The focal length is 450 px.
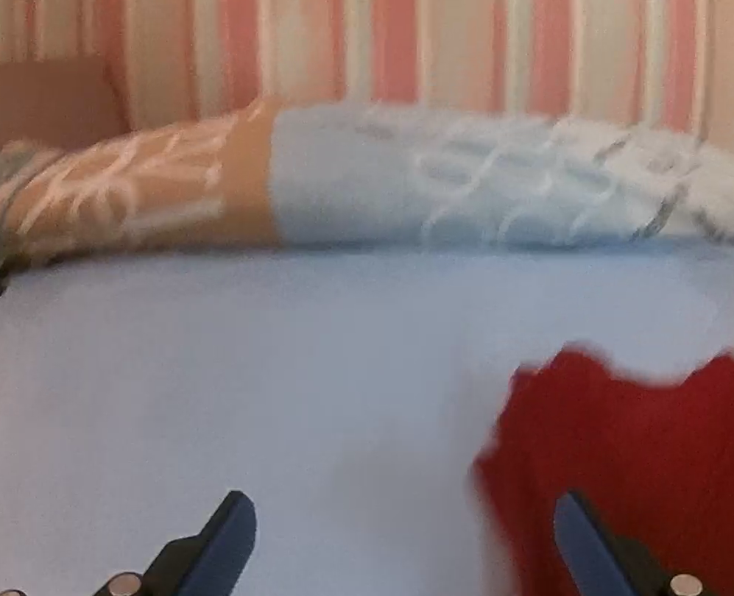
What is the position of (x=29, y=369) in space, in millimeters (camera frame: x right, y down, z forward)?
(-366, 58, 386)

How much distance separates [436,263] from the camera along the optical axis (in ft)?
1.801

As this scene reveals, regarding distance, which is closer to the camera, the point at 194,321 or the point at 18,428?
the point at 18,428

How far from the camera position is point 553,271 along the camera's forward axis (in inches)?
20.49

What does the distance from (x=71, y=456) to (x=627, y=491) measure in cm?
37.3

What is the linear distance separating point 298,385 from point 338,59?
135.6 centimetres

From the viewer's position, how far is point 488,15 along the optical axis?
1.272 m

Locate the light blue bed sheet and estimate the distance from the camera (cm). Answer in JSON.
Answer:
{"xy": [255, 402], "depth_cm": 32.5}

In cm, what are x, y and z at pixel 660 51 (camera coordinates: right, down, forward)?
(102.1, -96.3, 122.5)

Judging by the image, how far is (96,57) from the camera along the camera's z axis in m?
1.321

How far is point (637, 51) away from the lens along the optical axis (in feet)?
4.085

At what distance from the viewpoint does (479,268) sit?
0.532 meters

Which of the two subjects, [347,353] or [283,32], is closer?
[347,353]

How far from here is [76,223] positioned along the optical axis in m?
0.635

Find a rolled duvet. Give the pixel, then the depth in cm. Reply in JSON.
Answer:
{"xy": [403, 188], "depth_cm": 58.2}

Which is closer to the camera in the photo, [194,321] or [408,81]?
[194,321]

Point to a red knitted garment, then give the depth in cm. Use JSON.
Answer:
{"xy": [690, 497], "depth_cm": 19.1}

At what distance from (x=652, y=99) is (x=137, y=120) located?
1.888m

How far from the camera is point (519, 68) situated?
4.402 ft

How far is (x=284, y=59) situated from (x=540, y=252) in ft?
4.005
